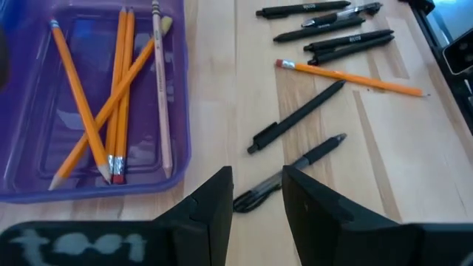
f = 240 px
From the camera's perspective, is 'to the left of the orange pencil seen at (91, 126)' a wrong description of where the slim black pen seen at (276, 12) is?

yes

Would turning the camera right reduce the error in centring the orange pencil seen at (91, 126)?

no

When rendering a z-buffer whose values increase with distance from the camera, which has the smaller value, the orange pencil seen at (91, 126) or the slim black pen seen at (276, 12)?

the orange pencil

